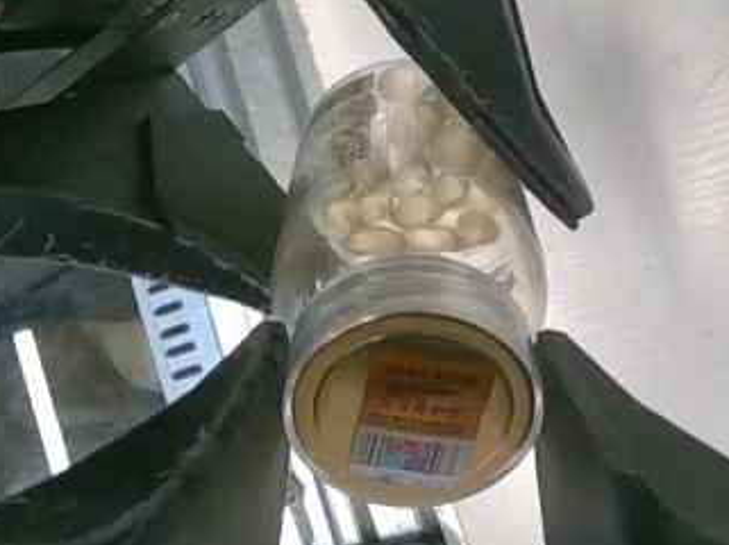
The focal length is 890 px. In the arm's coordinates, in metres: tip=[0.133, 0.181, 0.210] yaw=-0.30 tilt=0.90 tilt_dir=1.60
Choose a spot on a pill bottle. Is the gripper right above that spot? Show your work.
Pill bottle: pixel (409, 289)
Spot straight below the gripper: (618, 265)
Offset right in the image: about 0.007 m (as if seen from straight overhead; perspective puts the point's pixel left of the landing spot)
Offset up in the image: about 0.012 m (as if seen from straight overhead; perspective puts the point's pixel below the landing spot)
Image right, in the arm's axes = (cos(yaw), sin(yaw)) = (cos(-0.30), sin(-0.30)) = (0.955, -0.296)
Image up, in the arm's axes = (-sin(yaw), cos(yaw)) = (0.296, 0.955)
Move = offset right * image right + offset up * image up = 0.007 * (0.955, -0.296) + 0.012 * (0.296, 0.955) = (0.010, 0.009) m
Goal = tip + move = (0.133, 0.181) + (0.010, 0.009) = (0.143, 0.190) m
Distance to move = sqrt(0.010^2 + 0.009^2) = 0.013 m
Lined up (within 0.02 m)? 0.013 < 0.02, so yes
